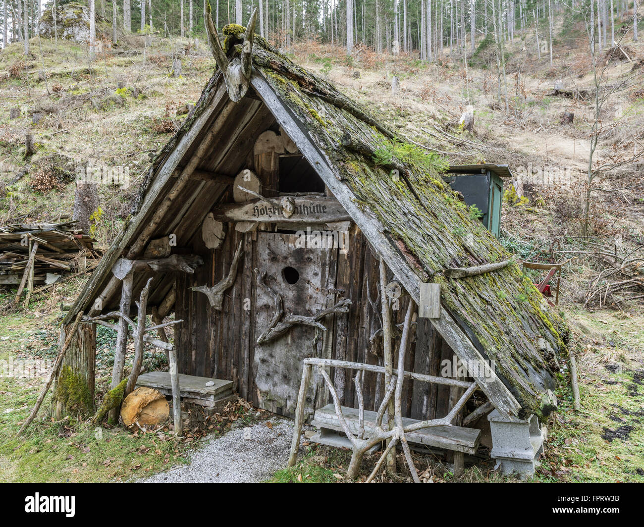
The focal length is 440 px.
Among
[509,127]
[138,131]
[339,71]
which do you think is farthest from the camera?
[339,71]

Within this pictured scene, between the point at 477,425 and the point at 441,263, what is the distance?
1903mm

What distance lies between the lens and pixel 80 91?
24.3m

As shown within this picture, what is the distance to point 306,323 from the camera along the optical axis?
574 cm

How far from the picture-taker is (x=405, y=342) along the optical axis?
410 centimetres

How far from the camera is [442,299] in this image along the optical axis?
11.9 ft

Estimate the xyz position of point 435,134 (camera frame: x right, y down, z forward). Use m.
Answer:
(5.32, -6.07, 20.52)

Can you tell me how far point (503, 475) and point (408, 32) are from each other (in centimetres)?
4843

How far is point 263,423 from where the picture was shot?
236 inches

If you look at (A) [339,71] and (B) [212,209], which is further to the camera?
(A) [339,71]

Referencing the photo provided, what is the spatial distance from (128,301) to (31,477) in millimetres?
2221

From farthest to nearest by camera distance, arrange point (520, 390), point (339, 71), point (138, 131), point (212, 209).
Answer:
point (339, 71) > point (138, 131) > point (212, 209) > point (520, 390)

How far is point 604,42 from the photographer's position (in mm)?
34344

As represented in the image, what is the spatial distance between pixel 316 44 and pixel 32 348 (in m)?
30.7

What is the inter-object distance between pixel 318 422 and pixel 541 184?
660 inches

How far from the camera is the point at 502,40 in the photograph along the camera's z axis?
29.7 m

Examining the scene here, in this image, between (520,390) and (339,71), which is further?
(339,71)

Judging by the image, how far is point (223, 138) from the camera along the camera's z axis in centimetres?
538

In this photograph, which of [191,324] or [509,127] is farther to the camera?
[509,127]

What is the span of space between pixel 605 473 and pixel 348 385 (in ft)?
9.48

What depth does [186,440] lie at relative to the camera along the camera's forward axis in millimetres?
5555

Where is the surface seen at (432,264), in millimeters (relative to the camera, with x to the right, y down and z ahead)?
(1004, 7, 3975)

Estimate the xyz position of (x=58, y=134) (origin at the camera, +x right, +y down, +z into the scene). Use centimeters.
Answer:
(-1226, -600, 2028)
